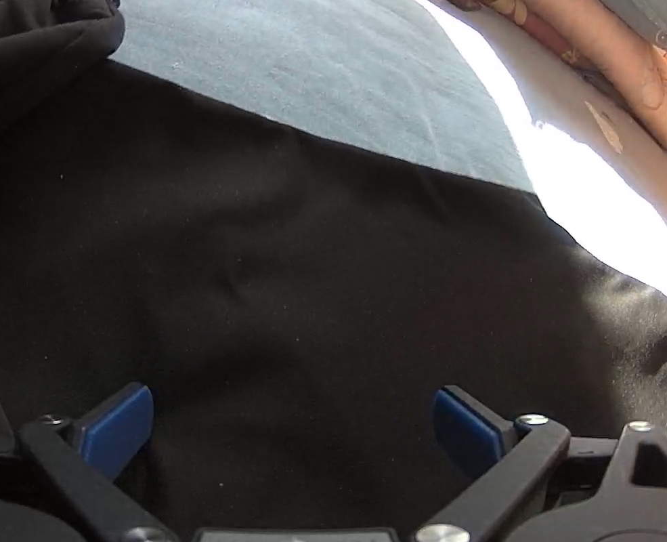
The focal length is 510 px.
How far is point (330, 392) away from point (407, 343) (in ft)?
0.156

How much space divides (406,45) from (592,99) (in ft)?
1.788

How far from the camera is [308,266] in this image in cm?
20.9

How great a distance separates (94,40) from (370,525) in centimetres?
21.3

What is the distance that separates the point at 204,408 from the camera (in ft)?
0.504

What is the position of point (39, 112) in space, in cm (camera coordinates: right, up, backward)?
(-11.9, 6.6, -17.5)

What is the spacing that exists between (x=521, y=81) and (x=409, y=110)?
1.057ft

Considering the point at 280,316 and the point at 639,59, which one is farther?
the point at 639,59

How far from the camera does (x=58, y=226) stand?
15.9 centimetres

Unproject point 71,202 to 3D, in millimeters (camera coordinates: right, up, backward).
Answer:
(-96, 25, -167)

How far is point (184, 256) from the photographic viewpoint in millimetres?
180

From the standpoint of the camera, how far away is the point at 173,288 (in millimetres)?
171

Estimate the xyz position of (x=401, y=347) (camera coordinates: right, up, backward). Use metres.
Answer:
(0.029, -0.032, -0.210)

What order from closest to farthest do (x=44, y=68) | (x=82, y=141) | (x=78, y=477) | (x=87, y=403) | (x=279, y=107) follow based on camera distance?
1. (x=78, y=477)
2. (x=87, y=403)
3. (x=44, y=68)
4. (x=82, y=141)
5. (x=279, y=107)

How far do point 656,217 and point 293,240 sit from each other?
23.40 inches

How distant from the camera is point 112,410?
0.354 ft

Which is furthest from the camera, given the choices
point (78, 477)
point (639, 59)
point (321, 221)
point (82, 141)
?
point (639, 59)

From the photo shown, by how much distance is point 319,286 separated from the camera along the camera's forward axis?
8.10 inches

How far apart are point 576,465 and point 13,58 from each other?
20.6cm

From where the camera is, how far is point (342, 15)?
0.421 m

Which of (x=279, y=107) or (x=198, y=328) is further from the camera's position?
(x=279, y=107)

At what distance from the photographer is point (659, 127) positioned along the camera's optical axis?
94.9cm

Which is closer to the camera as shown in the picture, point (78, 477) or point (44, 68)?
point (78, 477)
